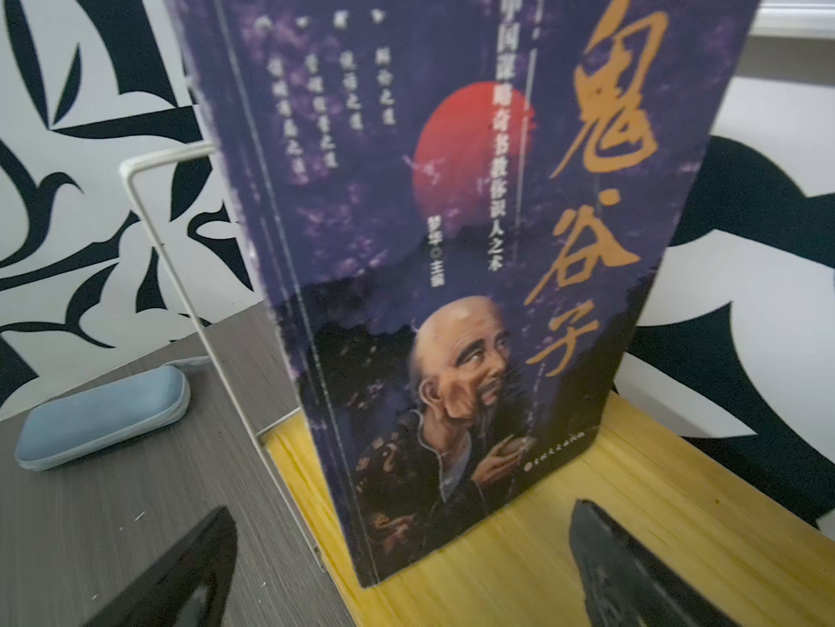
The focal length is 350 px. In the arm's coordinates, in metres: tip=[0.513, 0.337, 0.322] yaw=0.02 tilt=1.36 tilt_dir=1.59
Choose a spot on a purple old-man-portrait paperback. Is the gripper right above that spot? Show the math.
Purple old-man-portrait paperback: pixel (461, 151)
Spot straight below the gripper: (399, 619)
Gap right in the image ≈ 0.016 m
Gap up in the image ≈ 0.059 m
Image right, in the arm's axes = (cos(yaw), sin(yaw)) = (cos(0.02), sin(0.02)) = (1.000, 0.020)
Image up, in the arm's axes = (-sin(yaw), cos(yaw)) = (-0.020, 1.000)
Move = gap right × image right + gap up × image up = 0.016 × (1.000, 0.020) + 0.059 × (-0.020, 1.000) = (0.015, 0.059) m
New position = tip + move = (0.513, 0.337) + (0.015, 0.059) = (0.528, 0.396) m
Distance to move = √(0.015² + 0.059²) = 0.061 m
Lined up (within 0.02 m)? 0.061 ≥ 0.02, so no
